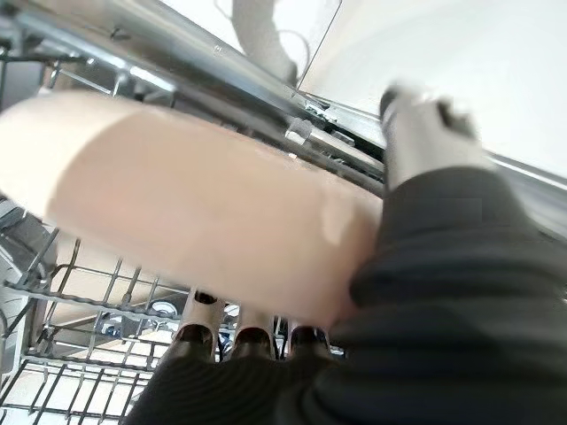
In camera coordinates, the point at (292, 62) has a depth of 626 millimetres.
